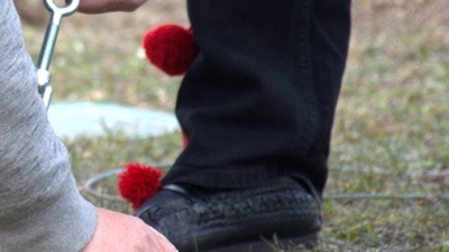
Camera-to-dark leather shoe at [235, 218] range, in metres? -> The z-distance from the camera to the dark leather shoe at [235, 218] is 2.43 metres.
